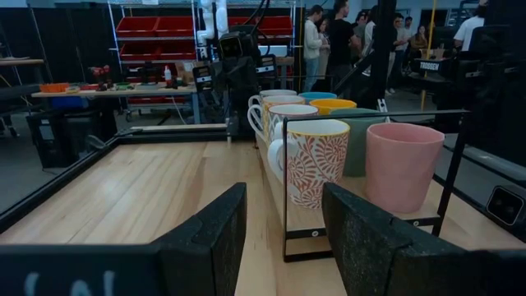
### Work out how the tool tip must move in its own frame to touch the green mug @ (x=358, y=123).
12.9 centimetres to the right; 4.2 centimetres down; 28.9 centimetres forward.

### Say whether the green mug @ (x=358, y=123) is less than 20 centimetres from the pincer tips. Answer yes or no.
No.

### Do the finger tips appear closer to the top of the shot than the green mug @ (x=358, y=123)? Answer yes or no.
No.

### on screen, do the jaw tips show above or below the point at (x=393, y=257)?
Above.

